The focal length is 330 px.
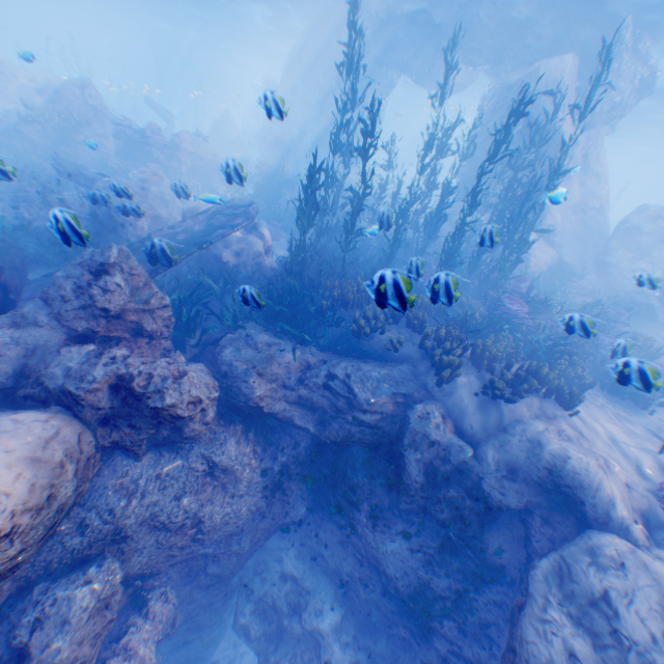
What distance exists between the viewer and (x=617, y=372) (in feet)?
17.0

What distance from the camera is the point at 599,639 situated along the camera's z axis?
469 centimetres

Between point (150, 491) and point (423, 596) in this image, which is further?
point (423, 596)

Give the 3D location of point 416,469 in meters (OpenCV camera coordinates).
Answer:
(1.84, 3.00, 7.24)

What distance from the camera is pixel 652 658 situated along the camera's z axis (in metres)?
4.47

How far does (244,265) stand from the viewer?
1115cm

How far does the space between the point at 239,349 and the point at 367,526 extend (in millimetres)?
5428

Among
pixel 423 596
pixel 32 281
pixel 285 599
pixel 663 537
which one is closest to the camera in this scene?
pixel 663 537

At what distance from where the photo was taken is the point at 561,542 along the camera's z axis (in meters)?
5.77

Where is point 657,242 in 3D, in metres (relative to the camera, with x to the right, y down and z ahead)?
(16.39, -4.52, 16.73)

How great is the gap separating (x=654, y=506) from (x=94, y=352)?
10402 mm

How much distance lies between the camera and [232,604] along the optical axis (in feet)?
34.2

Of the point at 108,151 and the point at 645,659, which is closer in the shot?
the point at 645,659

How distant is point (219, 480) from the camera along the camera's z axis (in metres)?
7.11

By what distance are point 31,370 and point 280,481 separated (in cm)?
552

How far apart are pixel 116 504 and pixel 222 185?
18.7 m

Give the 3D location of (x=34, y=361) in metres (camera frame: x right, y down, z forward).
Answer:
(-4.69, 0.47, 5.24)

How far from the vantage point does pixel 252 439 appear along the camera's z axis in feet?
25.6

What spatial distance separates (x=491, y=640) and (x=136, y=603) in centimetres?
716

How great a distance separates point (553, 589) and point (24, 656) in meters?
7.67

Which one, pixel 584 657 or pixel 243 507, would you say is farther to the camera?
pixel 243 507

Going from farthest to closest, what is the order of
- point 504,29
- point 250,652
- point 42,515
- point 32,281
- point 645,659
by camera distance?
point 504,29 → point 250,652 → point 32,281 → point 645,659 → point 42,515

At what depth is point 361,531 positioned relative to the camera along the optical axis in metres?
8.37
